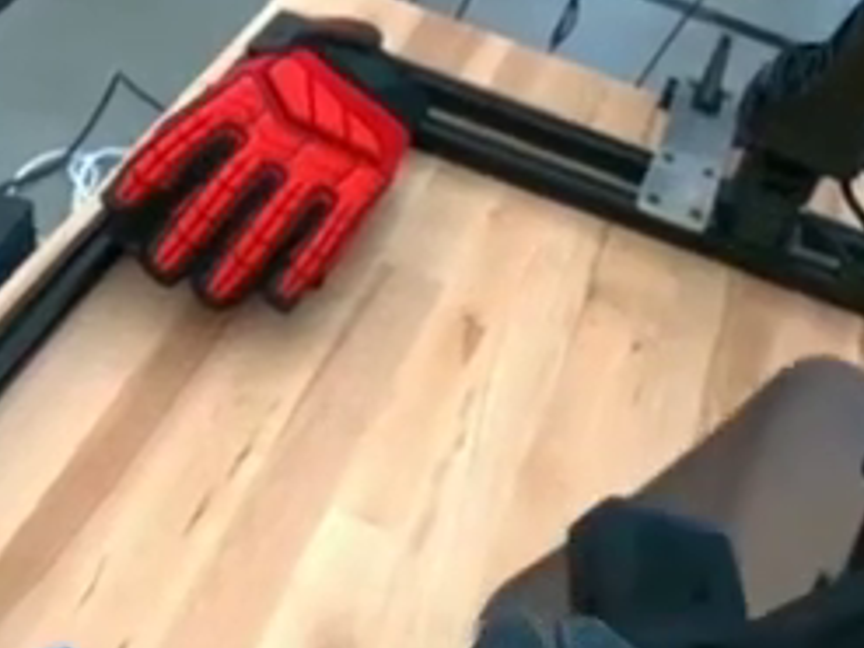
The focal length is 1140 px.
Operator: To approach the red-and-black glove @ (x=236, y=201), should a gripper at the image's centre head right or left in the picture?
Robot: left
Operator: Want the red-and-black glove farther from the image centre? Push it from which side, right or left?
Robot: right
